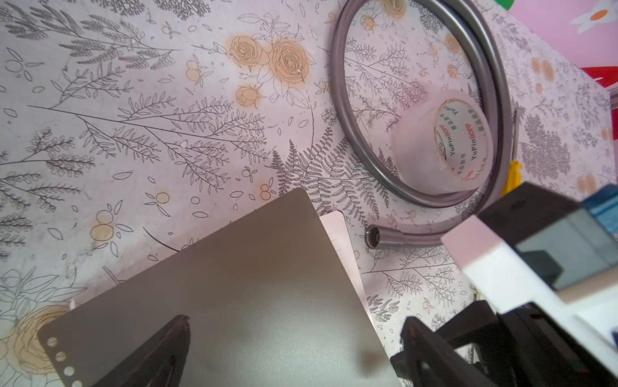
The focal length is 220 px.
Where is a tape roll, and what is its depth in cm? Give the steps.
Pixel: (430, 167)
Opposite edges: (394, 153), (490, 133)
Size in pixels = √((490 - 394)² + (153 - 133)²) = 98 px
Real size ≈ 10.5 cm
Depth = focal length · real size / size in pixels = 220 · 10.5 / 98 = 23.6 cm
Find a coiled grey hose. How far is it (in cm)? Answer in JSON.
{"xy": [458, 14], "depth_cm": 28.2}
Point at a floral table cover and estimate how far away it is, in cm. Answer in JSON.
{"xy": [168, 114], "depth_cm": 16.9}
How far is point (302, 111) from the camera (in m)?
0.208
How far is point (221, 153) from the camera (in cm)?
18.0
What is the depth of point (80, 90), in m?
0.151
